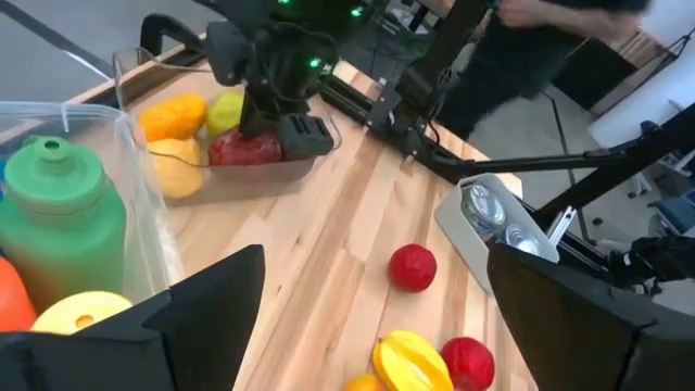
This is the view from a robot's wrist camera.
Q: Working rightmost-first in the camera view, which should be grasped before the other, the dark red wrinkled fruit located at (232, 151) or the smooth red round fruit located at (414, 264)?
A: the smooth red round fruit
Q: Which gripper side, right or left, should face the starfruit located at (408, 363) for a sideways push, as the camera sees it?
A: right
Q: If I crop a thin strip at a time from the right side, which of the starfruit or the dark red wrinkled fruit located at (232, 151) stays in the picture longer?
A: the dark red wrinkled fruit
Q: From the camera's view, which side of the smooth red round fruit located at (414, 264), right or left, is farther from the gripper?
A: right
